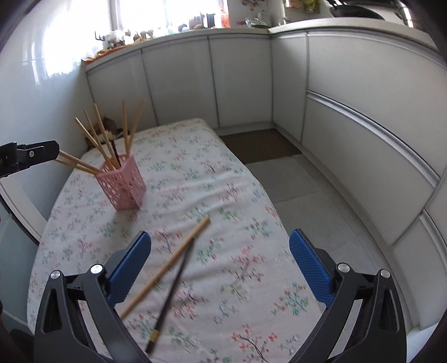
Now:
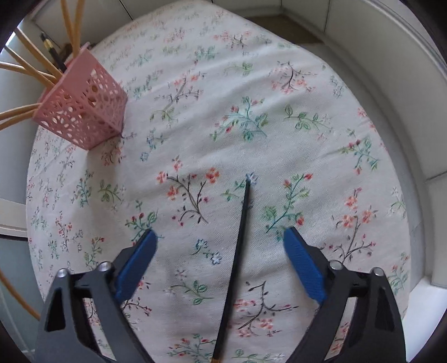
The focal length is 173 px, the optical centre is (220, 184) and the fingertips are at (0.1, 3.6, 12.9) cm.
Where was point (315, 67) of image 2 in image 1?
[247, 186]
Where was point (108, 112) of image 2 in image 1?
[136, 194]
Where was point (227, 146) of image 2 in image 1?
[188, 224]
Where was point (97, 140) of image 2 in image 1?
[124, 206]
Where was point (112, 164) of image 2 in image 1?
[131, 221]
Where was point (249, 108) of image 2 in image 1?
[202, 208]
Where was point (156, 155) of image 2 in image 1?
[156, 222]
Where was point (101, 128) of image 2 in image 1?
[129, 201]
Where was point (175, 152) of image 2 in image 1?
[165, 223]
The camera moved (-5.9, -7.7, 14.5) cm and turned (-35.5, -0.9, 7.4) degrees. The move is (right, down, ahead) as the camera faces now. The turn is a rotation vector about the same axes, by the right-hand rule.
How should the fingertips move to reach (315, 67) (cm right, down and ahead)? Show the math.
Same point in image 1: (247, 186)
Lens distortion: too large to triangulate
Estimated depth ≈ 13.8 cm
Right of the camera ≈ 10.7 cm
Down from the camera ≈ -13.1 cm
From the fingertips = (right, down, depth) - fingertips = (10.7, -13.1, 13.8) - (0.1, 3.6, 12.9) = (10.6, -16.7, 0.9) cm
If I closed now, would that point be between the fingertips? no
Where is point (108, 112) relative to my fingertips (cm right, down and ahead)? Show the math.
Same point in image 1: (136, 194)
Lens distortion: too large to triangulate
Estimated depth ≈ 14.5 cm
Right of the camera ≈ -12.1 cm
Down from the camera ≈ -7.8 cm
From the fingertips = (right, down, depth) - fingertips = (-12.1, -7.8, 14.5) - (0.1, 3.6, 12.9) = (-12.2, -11.4, 1.6) cm
If I closed now, would that point be between the fingertips? no
